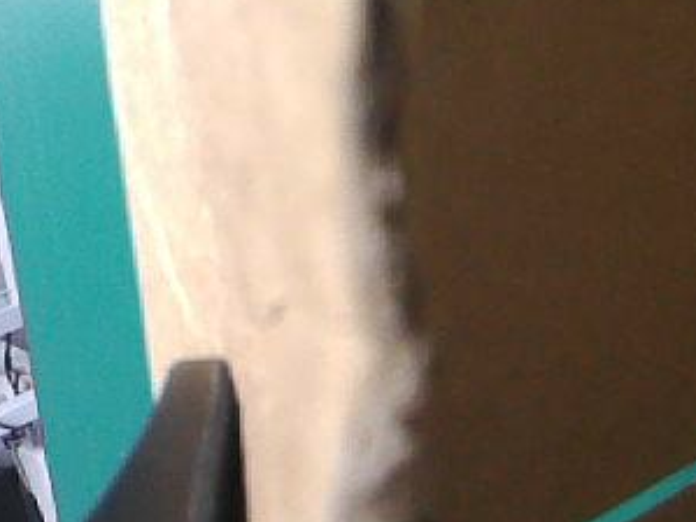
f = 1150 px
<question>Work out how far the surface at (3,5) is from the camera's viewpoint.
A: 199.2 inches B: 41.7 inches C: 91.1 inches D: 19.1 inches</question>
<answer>D</answer>
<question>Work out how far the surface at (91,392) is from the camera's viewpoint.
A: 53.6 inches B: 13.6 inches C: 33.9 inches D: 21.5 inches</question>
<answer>D</answer>
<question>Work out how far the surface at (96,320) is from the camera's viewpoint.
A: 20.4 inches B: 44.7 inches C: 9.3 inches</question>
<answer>A</answer>
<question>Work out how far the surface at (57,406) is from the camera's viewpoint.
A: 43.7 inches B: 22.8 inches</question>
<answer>B</answer>
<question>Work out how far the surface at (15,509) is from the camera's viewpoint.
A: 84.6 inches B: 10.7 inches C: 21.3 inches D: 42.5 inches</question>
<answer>A</answer>
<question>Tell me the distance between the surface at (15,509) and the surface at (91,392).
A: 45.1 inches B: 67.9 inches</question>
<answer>B</answer>
